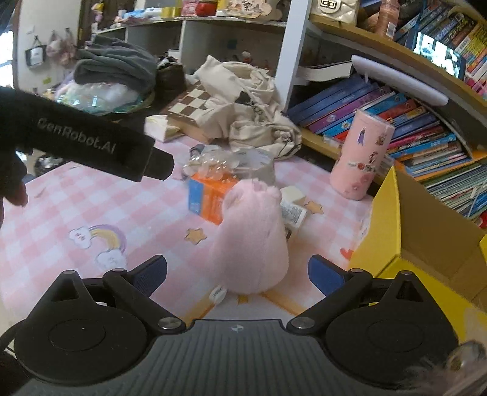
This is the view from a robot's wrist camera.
- Before I do anything, I need to know how wide the pale pink plush toy is. Reply in plain English.
- About 6.6 centimeters.
- What's the real length of the pale pink plush toy, longest dimension? Reply in plain English.
- I make the pale pink plush toy about 10.8 centimeters.
- Estimate depth: the pale pink plush toy. Reply in plain English.
- Roughly 19.1 centimeters.
- The yellow box at (408,230) is how far from the camera? Reply in plain English.
- The yellow box at (408,230) sits about 30.1 centimeters away.
